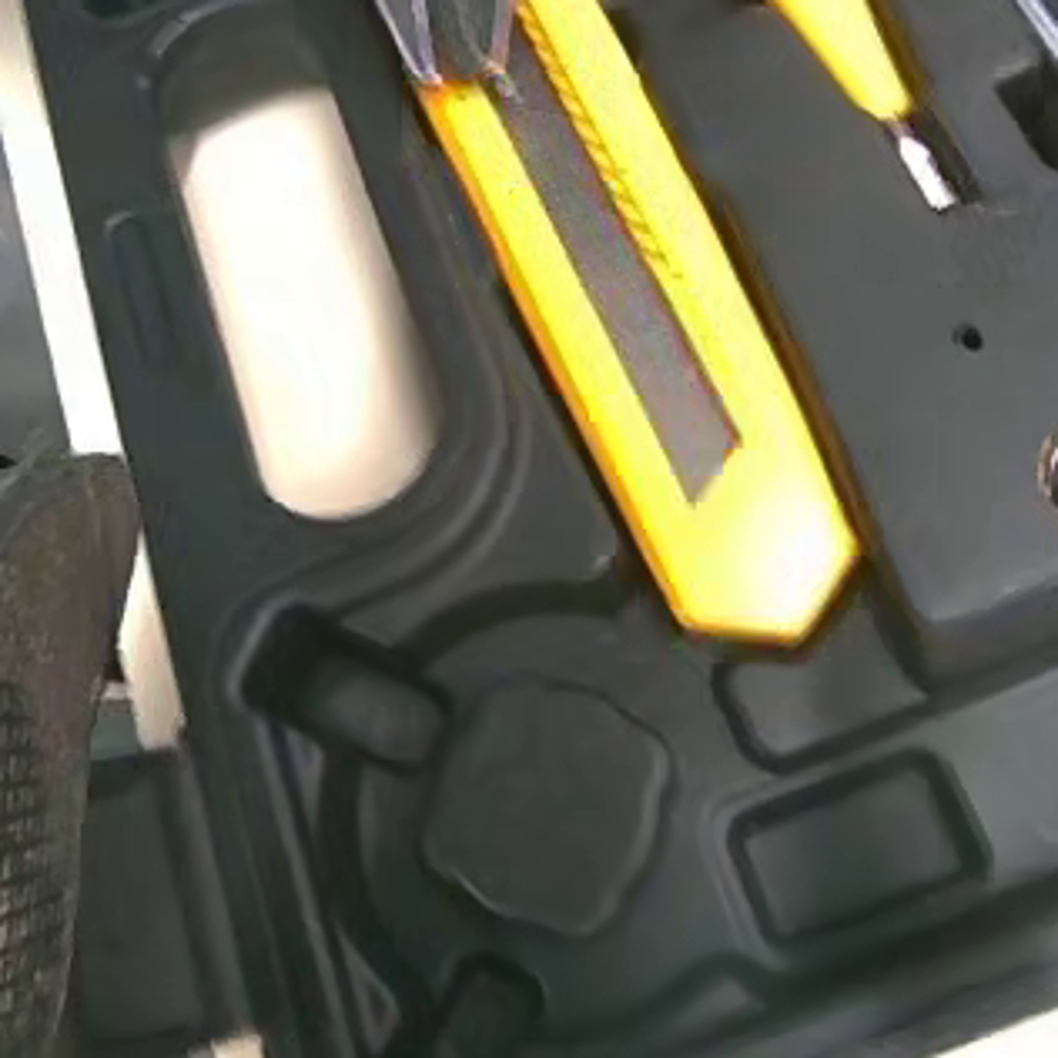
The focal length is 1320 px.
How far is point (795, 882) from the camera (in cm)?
14.5
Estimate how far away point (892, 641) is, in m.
0.151
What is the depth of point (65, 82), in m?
0.191
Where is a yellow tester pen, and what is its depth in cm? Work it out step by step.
Pixel: (611, 249)
Endpoints: (522, 311), (711, 226)
Apparent size = √((711 - 522)² + (311 - 226)²) = 207 px
Actual size ≈ 2.7 cm
Depth = focal length × actual size / apparent size = 1320 × 2.7 / 207 = 17.2 cm
